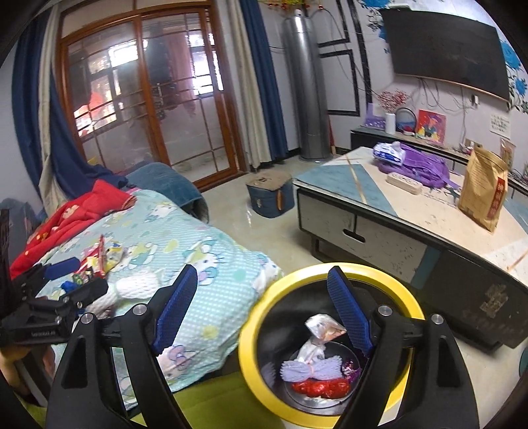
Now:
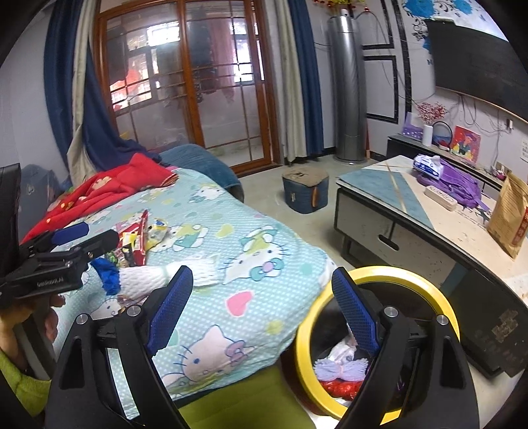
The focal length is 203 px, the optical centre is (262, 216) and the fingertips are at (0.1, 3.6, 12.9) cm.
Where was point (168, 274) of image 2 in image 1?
[118, 290]
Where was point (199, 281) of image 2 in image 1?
[144, 294]
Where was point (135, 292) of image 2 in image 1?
[94, 308]
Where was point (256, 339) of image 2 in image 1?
[195, 344]
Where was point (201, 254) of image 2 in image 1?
[147, 270]
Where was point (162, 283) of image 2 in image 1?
[114, 298]
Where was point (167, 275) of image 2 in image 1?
[117, 291]
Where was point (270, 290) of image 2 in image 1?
[203, 298]
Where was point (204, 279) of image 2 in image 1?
[148, 292]
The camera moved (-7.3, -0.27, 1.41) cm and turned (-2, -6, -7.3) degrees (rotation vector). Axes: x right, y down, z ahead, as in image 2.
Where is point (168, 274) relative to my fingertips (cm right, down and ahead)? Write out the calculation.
Same point in image 1: (118, 290)
Lens distortion: too large to triangulate
Estimated depth: about 23.3 cm
Right of the camera: about -12.0 cm
Down from the camera: about 7.4 cm
Offset = (right, down, depth) - fingertips = (-12.0, 7.4, 23.3) - (0.1, 3.6, 12.9) = (-12.1, 3.8, 10.4) cm
Between the fingers? no
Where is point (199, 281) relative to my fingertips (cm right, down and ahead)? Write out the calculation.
Same point in image 1: (144, 294)
Lens distortion: too large to triangulate
Estimated depth: about 24.6 cm
Right of the camera: about -8.2 cm
Down from the camera: about 8.4 cm
Offset = (right, down, depth) - fingertips = (-8.2, 8.4, 24.6) - (0.1, 3.6, 12.9) = (-8.3, 4.8, 11.7) cm
Between the fingers? no
